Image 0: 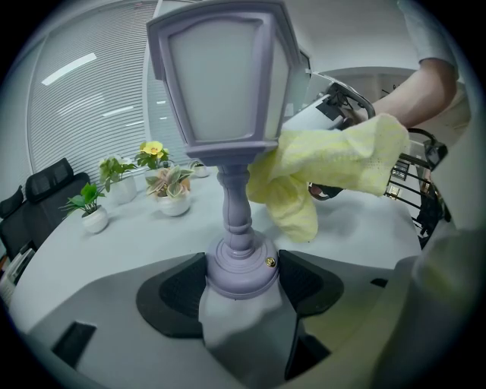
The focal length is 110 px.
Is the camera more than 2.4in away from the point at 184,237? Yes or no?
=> yes
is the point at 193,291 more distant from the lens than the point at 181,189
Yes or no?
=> no
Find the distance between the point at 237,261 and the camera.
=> 3.3in
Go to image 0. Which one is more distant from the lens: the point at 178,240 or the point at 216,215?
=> the point at 216,215
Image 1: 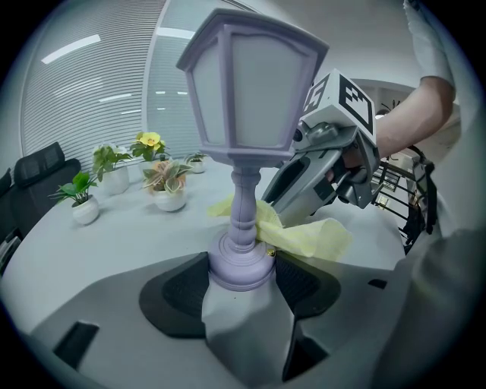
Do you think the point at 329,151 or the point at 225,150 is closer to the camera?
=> the point at 225,150
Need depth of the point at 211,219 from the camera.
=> 6.9in
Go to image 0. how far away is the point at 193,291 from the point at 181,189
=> 5.3in
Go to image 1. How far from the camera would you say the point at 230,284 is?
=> 3.3in
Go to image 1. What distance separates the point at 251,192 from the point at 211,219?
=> 5.0in
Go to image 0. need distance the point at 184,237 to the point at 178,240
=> 0.3in
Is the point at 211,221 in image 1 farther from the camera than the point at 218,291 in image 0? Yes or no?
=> yes
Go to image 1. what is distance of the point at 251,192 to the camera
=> 2.7in
